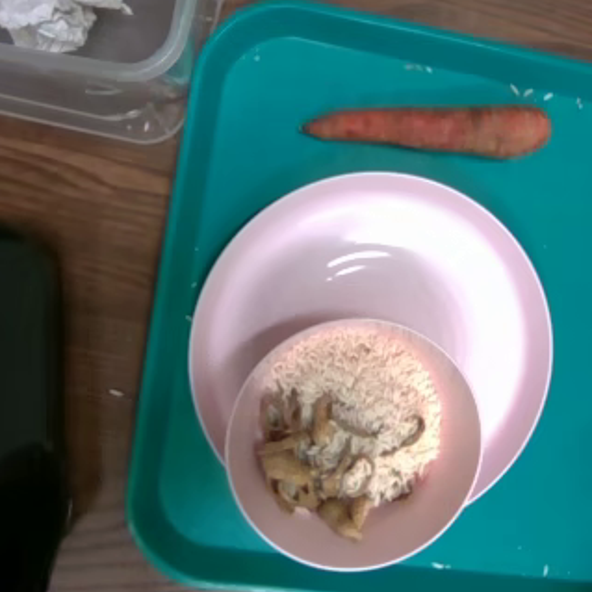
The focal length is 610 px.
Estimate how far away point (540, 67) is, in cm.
31.7
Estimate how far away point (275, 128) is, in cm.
31.0
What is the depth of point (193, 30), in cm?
21.8
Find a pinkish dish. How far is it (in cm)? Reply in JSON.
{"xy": [373, 260], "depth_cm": 31.8}
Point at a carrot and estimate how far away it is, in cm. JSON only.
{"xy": [431, 127], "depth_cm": 29.9}
